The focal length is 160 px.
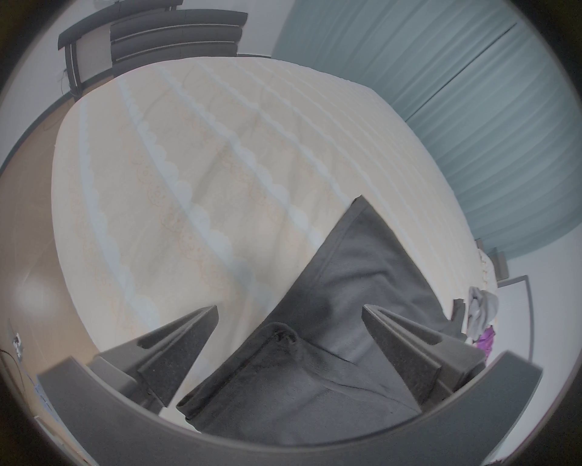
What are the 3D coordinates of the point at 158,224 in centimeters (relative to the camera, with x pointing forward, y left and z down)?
(10.3, 10.5, -0.7)

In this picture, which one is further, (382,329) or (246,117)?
(246,117)

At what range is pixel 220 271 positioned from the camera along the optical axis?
115mm

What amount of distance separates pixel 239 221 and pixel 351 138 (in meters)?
0.27

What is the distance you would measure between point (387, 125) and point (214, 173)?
637 mm

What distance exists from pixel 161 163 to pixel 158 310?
0.425ft

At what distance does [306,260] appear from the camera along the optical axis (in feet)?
0.48

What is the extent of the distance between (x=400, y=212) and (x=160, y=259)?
0.34 m

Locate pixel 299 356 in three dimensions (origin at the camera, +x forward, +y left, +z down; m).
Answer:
(0.110, -0.008, 0.102)

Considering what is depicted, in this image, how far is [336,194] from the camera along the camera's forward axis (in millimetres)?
192

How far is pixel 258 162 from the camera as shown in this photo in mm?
160

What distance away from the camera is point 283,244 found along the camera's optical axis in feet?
0.47

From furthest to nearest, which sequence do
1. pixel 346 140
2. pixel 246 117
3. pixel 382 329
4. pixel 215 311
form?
pixel 346 140 > pixel 246 117 > pixel 215 311 > pixel 382 329

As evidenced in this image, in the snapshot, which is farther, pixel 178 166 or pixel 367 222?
pixel 367 222

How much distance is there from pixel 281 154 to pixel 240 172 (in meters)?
0.06

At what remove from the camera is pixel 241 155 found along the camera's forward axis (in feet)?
0.51

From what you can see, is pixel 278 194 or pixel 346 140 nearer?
pixel 278 194

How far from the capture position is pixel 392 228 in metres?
0.22

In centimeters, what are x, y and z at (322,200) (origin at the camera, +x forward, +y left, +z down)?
(17.9, -3.7, -3.7)

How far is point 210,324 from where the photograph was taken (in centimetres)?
8.4

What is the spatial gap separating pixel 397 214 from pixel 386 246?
91 mm

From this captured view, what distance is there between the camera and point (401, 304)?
0.17 m

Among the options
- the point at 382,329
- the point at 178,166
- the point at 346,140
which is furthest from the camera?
the point at 346,140
